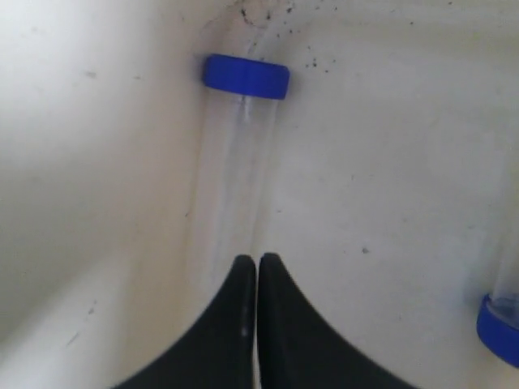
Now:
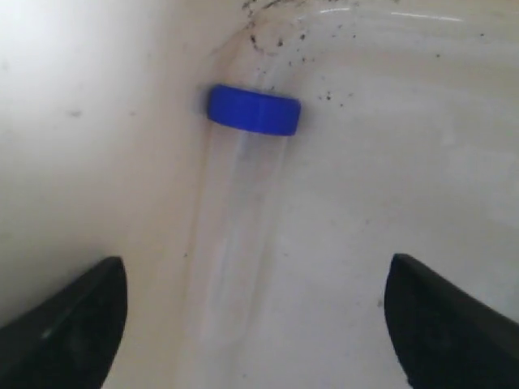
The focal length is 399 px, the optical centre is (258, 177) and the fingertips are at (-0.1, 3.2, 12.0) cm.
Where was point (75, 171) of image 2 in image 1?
[93, 127]
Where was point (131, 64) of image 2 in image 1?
[136, 31]
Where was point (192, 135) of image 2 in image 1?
[191, 101]
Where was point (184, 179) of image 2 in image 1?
[184, 140]
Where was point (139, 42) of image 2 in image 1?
[143, 11]
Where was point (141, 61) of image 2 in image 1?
[144, 28]
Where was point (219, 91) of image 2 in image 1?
[214, 60]
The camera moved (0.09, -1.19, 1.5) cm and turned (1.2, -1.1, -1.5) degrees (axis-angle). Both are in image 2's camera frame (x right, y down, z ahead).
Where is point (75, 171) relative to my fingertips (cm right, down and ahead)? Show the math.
Match in image 1: (93, 127)
Lens distortion: small
Without the rotation = (93, 127) rotated by (-1.2, 1.1, 1.5) degrees = (104, 132)
Disparity in y = 132 - 171 = -39 px
Pixels from centre = 132 - 177 = -45 px
Depth = (focal length * move down - pixels from centre * move ahead) / disparity = (399 * (-1.19) - (-45) * 1.5) / (-39) = (-474.81 - (-67.5)) / (-39) = -407.31 / (-39) = 10.4 cm
Right of the camera = (x - centre x) * depth / focal length = (75 - 258) * 10.4 / 399 = -4.8 cm
Down from the camera = (y - centre y) * depth / focal length = (171 - 177) * 10.4 / 399 = -0.2 cm
From the fingertips = (right, down, depth) - fingertips = (-4.8, -0.2, 10.4) - (-0.1, 3.2, 12.0) = (-4.7, -3.4, -1.6) cm
Between the fingers? no
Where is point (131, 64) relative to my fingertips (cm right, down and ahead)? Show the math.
Match in image 1: (136, 31)
Lens distortion: small
Without the rotation = (136, 31) rotated by (-1.2, 1.1, 1.5) degrees = (149, 38)
Disparity in y = 38 - 64 = -26 px
Pixels from centre = 38 - 177 = -139 px
Depth = (focal length * move down - pixels from centre * move ahead) / disparity = (399 * (-1.19) - (-139) * 1.5) / (-26) = (-474.81 - (-208.5)) / (-26) = -266.31 / (-26) = 10.2 cm
Right of the camera = (x - centre x) * depth / focal length = (131 - 258) * 10.2 / 399 = -3.2 cm
Down from the camera = (y - centre y) * depth / focal length = (64 - 177) * 10.2 / 399 = -2.9 cm
From the fingertips = (right, down, depth) - fingertips = (-3.2, -2.9, 10.2) - (-0.1, 3.2, 12.0) = (-3.1, -6.1, -1.8) cm
Between the fingers? no
